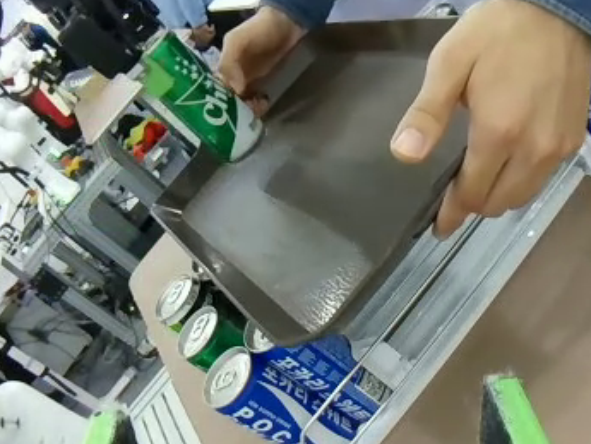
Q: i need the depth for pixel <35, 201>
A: 2.712 m.
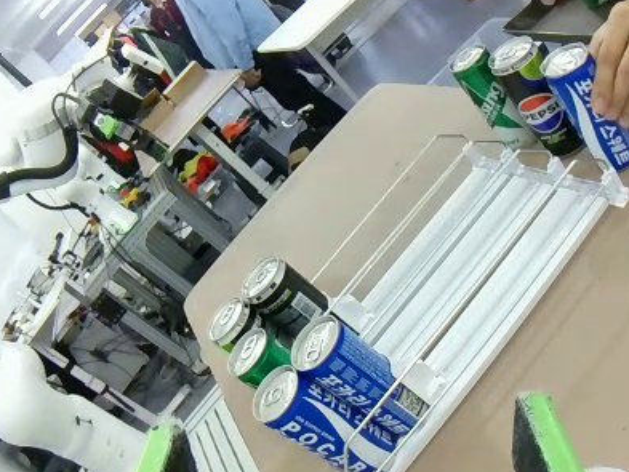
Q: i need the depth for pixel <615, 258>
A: 0.472 m.
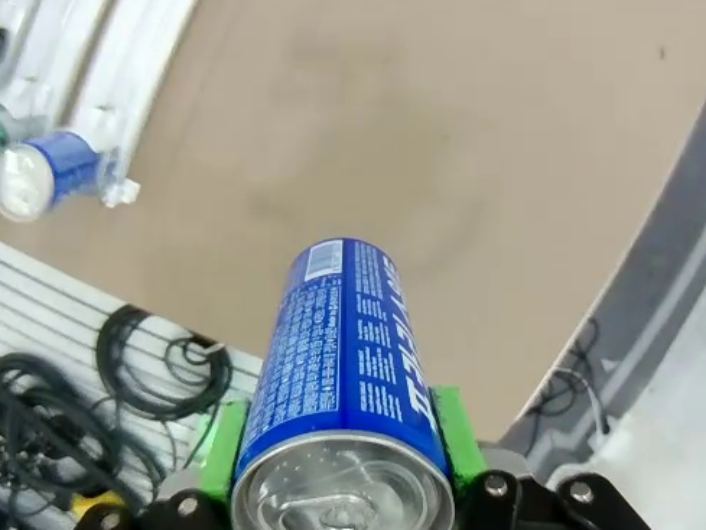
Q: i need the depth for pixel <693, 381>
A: 1.383 m.
